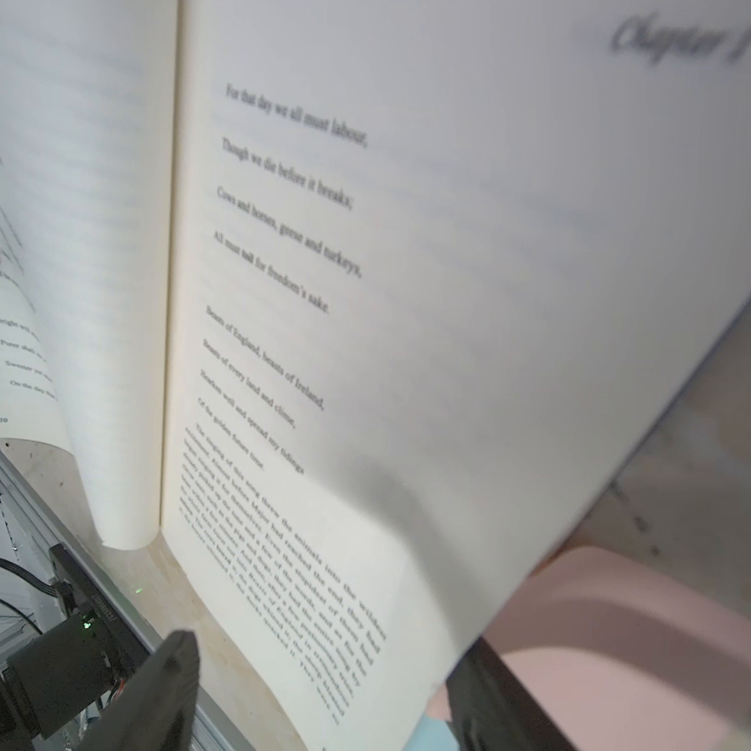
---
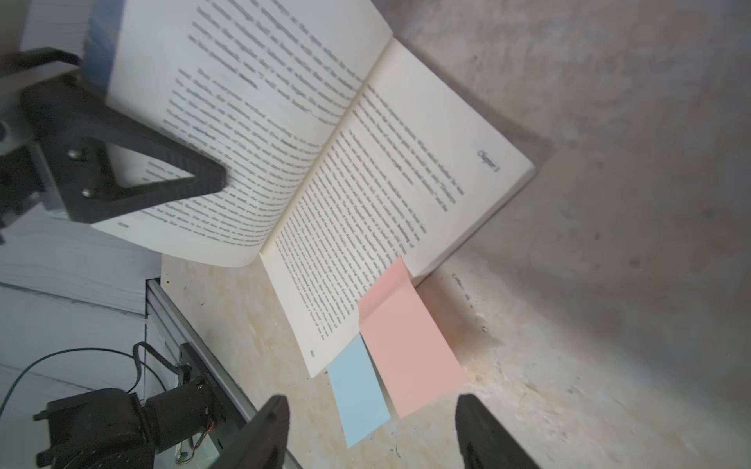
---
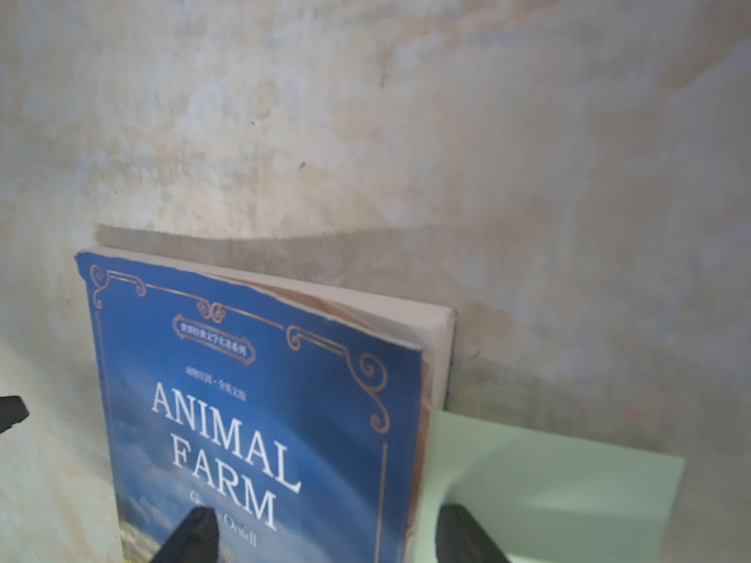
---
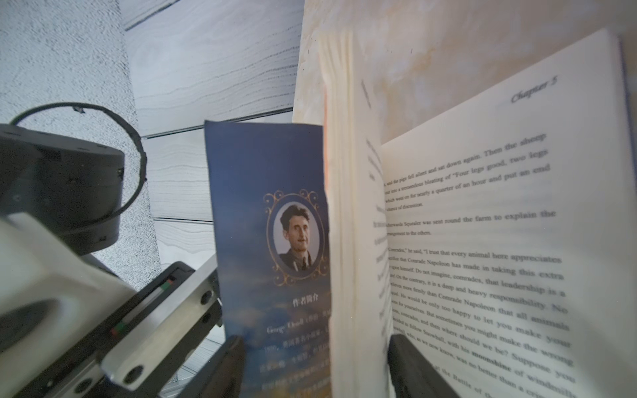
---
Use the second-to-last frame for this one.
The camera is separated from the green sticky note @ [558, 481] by 3.7 inches.
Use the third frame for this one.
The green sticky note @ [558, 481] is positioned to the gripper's right.
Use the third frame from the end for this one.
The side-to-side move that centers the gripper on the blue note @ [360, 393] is 0.4 inches to the left.
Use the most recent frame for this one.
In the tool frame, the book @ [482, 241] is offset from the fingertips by 3.4 inches to the right, 0.8 inches up and 1.4 inches forward.
